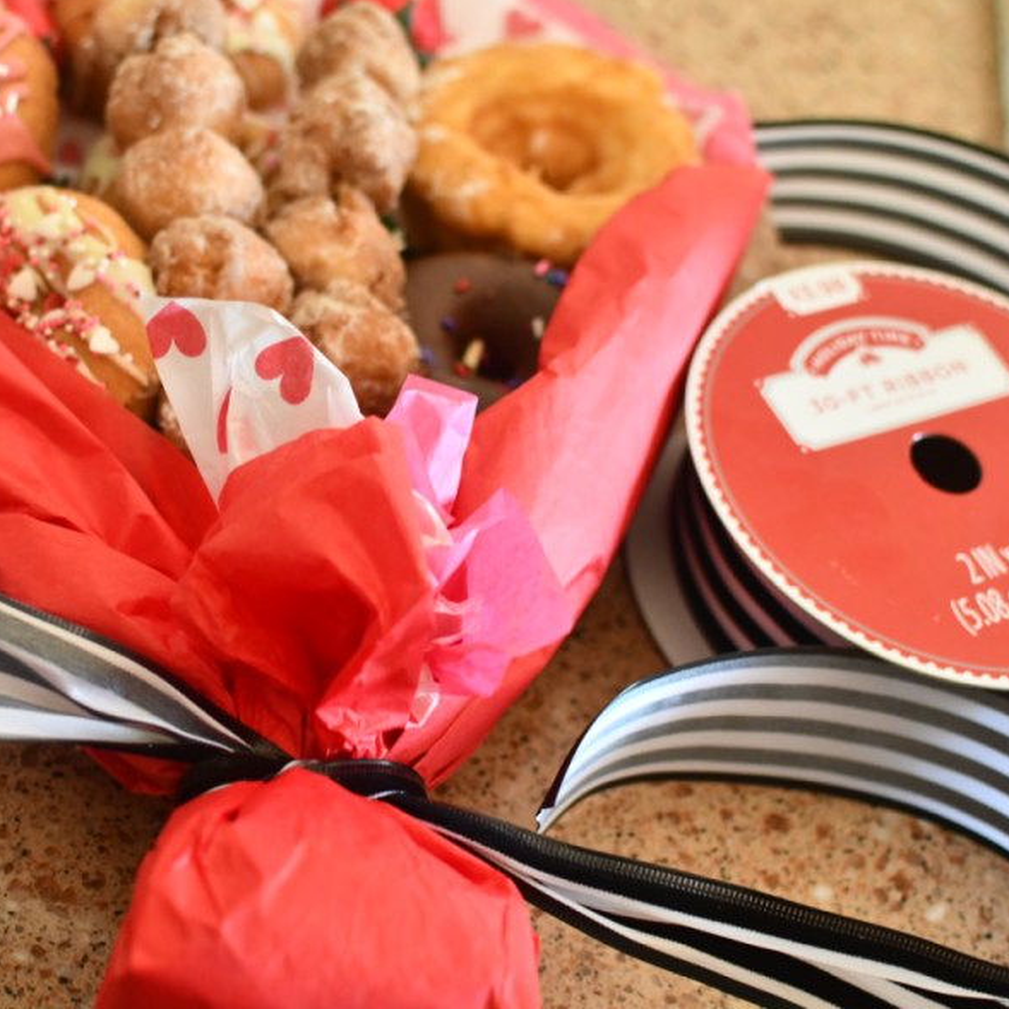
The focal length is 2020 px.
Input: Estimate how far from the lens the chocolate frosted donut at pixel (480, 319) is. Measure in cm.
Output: roughly 61.7 centimetres
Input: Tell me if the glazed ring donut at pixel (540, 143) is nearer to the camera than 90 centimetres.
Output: yes
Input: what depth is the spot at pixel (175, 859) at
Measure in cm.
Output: roughly 44.8 centimetres
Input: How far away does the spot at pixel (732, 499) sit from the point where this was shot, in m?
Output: roughly 0.572 metres
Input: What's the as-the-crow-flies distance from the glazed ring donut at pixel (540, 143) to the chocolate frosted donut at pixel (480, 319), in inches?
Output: roughly 4.3 inches
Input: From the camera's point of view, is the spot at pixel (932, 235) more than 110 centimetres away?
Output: no
